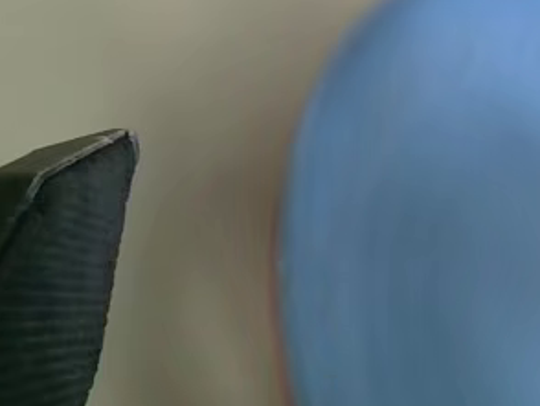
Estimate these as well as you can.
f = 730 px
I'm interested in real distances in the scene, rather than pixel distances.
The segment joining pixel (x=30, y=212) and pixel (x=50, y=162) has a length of 11 millimetres.
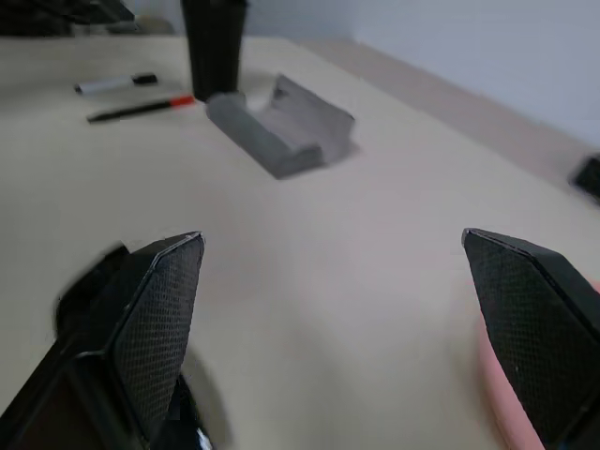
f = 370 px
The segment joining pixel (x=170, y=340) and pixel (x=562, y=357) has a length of 73 millimetres.
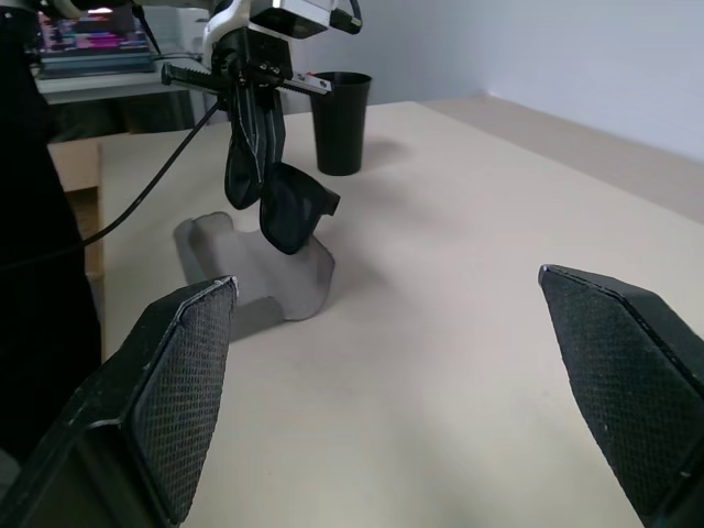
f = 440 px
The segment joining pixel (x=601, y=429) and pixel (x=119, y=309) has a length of 352 millimetres.
